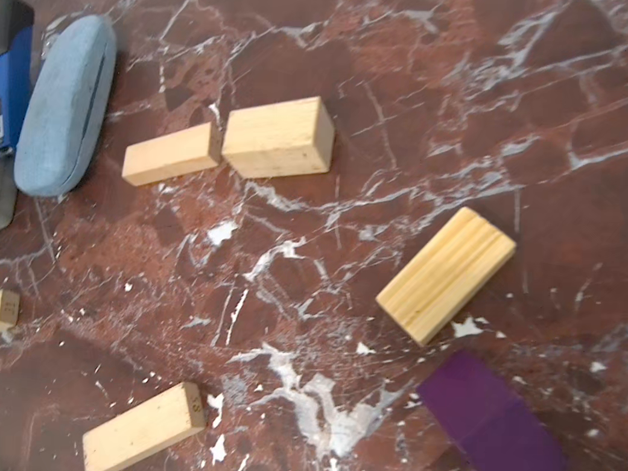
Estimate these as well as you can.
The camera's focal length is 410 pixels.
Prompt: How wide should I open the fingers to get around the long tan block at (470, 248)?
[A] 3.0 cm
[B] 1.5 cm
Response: A

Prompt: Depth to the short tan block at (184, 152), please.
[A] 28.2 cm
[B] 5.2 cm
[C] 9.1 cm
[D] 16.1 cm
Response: A

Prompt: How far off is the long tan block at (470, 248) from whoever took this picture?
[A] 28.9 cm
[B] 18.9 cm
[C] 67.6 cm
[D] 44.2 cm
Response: B

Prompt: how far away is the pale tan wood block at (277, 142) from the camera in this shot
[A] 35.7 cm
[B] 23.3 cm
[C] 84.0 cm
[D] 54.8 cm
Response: B

